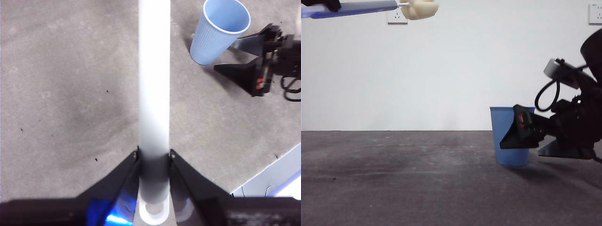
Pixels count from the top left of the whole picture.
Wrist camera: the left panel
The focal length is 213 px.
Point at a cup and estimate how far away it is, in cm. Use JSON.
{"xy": [218, 33], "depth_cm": 34.7}
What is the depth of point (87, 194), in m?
0.081
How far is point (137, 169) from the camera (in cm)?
11.5
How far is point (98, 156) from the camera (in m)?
0.337
